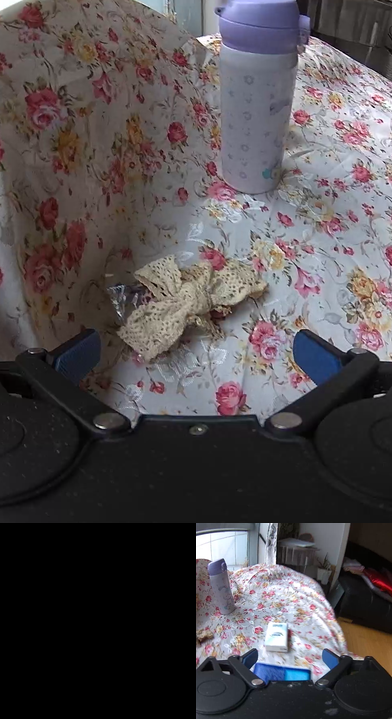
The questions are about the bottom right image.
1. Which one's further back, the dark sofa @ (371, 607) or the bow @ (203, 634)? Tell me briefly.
The dark sofa is further away.
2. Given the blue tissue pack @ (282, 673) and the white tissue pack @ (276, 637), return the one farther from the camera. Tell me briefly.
The white tissue pack lies farther out.
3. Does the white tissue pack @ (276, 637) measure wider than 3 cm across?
yes
